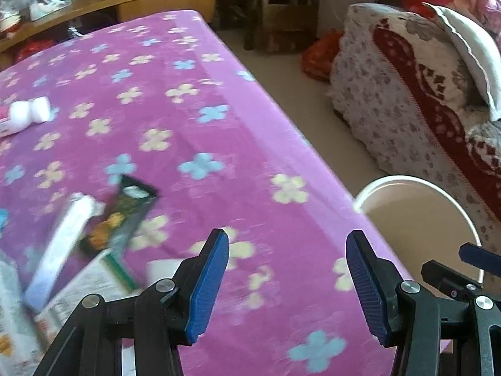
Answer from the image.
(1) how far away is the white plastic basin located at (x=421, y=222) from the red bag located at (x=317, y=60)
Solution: The distance is about 39.5 in.
